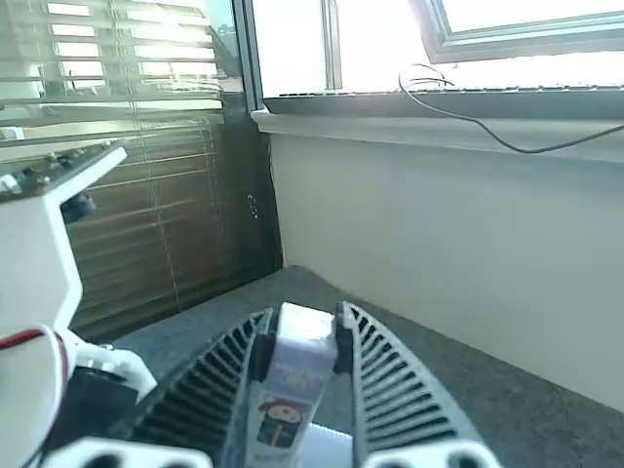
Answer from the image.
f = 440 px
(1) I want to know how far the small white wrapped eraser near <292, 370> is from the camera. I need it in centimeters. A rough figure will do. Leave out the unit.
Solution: 11
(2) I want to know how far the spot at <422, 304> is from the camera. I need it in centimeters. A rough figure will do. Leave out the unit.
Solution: 58
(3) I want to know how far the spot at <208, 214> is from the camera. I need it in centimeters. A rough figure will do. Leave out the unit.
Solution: 71
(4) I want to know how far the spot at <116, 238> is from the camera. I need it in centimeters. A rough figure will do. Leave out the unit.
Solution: 64
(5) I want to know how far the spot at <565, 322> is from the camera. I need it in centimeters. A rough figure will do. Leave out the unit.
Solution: 44
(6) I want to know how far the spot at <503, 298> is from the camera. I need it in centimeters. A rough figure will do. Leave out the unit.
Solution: 48
